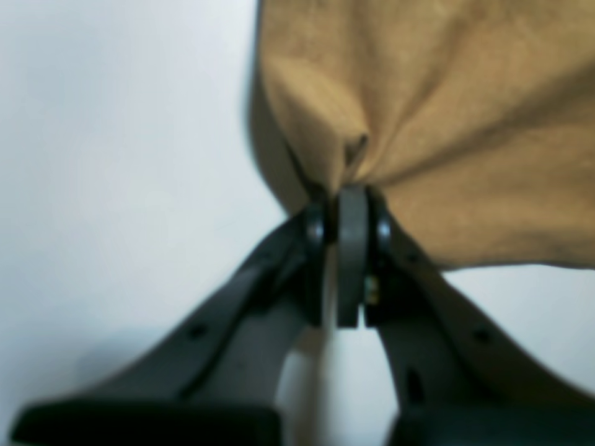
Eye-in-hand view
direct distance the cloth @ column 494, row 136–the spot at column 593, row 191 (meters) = 0.064
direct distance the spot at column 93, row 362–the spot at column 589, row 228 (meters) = 0.211
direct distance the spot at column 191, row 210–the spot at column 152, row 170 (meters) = 0.018
